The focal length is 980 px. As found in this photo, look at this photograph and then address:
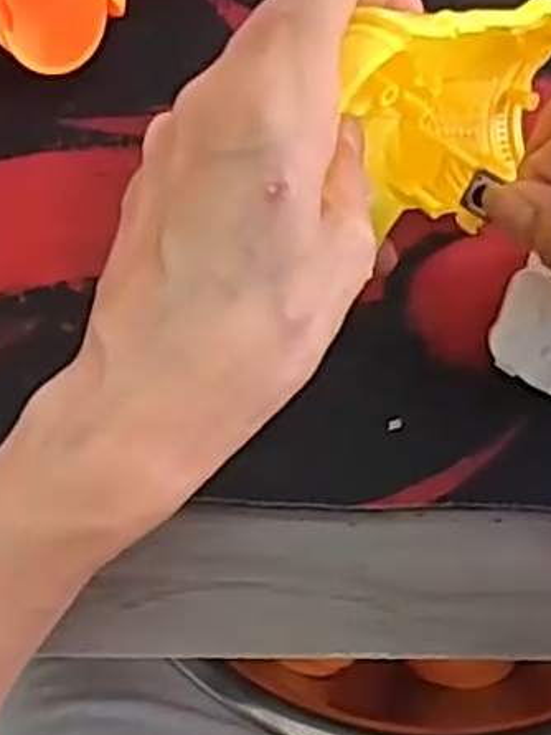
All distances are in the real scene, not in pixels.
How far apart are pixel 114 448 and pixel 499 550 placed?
0.151 m

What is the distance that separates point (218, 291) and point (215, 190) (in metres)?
0.024

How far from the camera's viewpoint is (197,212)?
237 mm

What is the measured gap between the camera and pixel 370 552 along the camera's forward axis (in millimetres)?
321

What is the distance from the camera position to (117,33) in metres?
0.364

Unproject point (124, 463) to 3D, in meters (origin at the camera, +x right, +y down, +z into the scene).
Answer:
(-0.036, 0.023, 0.229)

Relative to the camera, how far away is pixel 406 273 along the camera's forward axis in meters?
0.342

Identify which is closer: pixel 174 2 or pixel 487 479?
pixel 487 479

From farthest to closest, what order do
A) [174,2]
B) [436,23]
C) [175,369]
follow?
[174,2] → [436,23] → [175,369]

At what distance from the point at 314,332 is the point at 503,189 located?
88 mm

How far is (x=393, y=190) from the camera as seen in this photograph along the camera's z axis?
306mm

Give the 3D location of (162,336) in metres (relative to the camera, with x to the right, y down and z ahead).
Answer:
(-0.027, -0.007, 0.231)

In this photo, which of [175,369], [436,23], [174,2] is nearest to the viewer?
[175,369]

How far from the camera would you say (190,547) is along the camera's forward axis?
1.052 ft

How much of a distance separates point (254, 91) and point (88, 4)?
149 millimetres

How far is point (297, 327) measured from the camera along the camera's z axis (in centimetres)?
23.7

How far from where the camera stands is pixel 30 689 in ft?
1.521

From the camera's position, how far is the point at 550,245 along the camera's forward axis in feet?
0.937

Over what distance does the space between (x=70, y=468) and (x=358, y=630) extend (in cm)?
13.1

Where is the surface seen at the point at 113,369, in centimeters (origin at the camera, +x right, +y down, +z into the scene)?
(-3.9, 0.0, 23.5)

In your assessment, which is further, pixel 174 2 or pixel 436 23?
pixel 174 2

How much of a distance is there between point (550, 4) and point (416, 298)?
0.097 m
